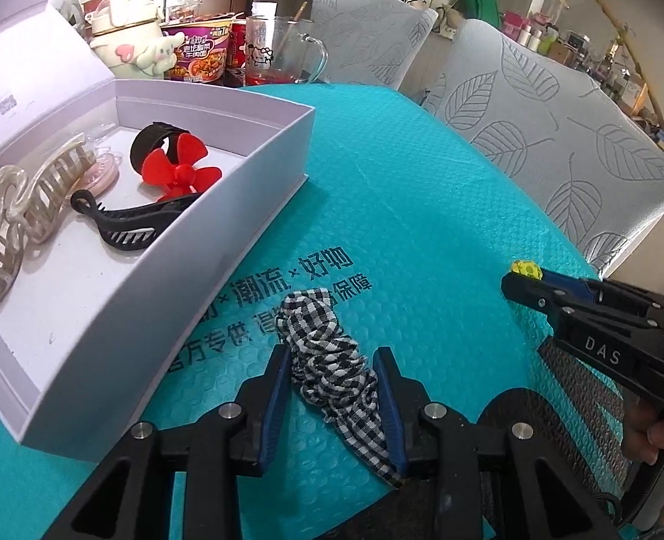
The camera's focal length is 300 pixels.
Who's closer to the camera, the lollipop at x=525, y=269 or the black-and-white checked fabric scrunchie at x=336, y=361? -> the black-and-white checked fabric scrunchie
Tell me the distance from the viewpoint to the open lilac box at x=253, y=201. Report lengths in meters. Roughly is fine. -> 0.14 m
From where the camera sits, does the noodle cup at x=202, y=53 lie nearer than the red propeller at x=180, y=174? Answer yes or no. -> no
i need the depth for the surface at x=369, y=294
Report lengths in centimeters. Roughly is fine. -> 16 cm
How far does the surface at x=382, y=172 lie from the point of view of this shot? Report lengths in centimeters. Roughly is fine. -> 24 cm
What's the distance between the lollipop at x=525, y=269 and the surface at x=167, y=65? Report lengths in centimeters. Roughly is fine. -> 39 cm
